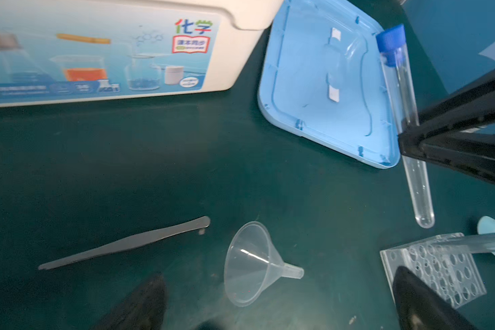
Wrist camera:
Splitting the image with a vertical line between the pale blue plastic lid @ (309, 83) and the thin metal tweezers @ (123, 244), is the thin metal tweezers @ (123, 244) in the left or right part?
left
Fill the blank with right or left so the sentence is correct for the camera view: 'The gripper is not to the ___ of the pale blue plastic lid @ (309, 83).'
right
